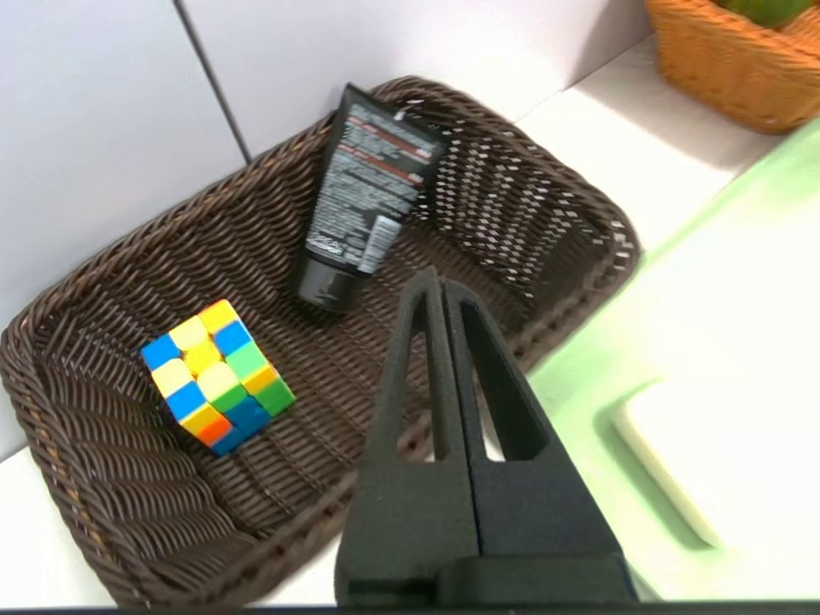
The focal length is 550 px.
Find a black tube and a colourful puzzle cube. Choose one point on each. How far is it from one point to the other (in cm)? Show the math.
Black tube: at (362, 200), depth ≈ 33.6 cm
Colourful puzzle cube: at (216, 374), depth ≈ 29.7 cm
Gap in the image plane ≈ 12.7 cm
Depth gap = 33.6 - 29.7 = 3.9 cm
Total distance = √(gap in the image plane² + depth gap²) = √(12.7² + 3.9²) = 13.3 cm
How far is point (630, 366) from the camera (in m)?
0.344
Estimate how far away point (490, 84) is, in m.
0.422
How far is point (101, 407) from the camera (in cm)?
29.9
